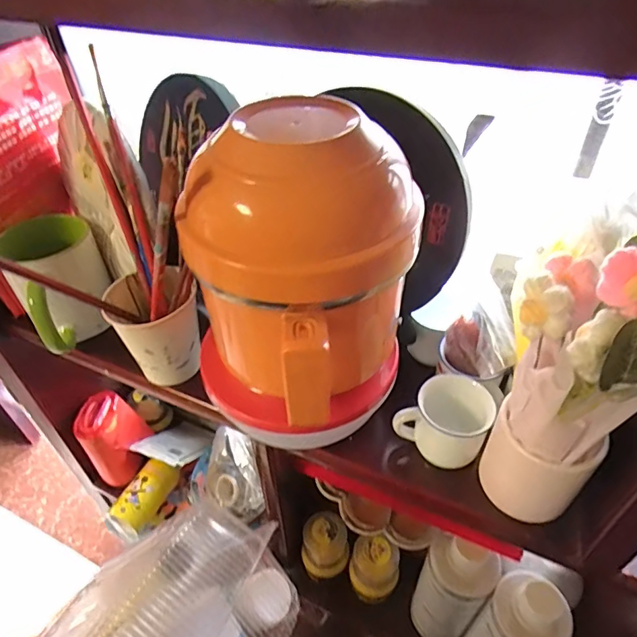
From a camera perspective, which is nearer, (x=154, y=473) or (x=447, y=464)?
(x=447, y=464)

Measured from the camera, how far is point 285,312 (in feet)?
0.823

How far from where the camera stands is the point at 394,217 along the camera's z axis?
0.260 m

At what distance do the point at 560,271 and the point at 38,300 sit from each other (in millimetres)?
398

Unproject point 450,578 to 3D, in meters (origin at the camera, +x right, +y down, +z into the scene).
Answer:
(0.118, 0.231, 0.415)

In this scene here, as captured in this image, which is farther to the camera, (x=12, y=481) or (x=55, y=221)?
(x=12, y=481)

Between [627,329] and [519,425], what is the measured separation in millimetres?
104

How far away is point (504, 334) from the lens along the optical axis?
1.102 feet

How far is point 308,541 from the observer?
53.0 centimetres

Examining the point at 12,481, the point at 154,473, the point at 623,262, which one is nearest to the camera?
the point at 623,262

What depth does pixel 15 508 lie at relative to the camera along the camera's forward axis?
1.435 metres

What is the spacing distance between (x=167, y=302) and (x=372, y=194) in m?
0.215

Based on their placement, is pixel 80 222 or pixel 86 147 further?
pixel 80 222

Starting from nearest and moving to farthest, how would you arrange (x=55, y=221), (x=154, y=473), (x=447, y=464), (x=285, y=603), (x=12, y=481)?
(x=285, y=603) → (x=447, y=464) → (x=55, y=221) → (x=154, y=473) → (x=12, y=481)

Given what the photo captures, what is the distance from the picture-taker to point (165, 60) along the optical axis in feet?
1.214

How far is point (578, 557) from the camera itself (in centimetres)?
30.3

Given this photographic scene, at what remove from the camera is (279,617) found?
30.1cm

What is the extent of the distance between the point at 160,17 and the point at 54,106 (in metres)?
0.290

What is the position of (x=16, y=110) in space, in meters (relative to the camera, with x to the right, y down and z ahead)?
(-0.274, -0.189, 0.424)

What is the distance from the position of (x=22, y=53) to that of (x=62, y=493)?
1.406 m

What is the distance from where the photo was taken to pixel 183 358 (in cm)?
40.0

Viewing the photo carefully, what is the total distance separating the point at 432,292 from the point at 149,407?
47.4 centimetres

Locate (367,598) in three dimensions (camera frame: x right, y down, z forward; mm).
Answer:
(56, 317, 529)
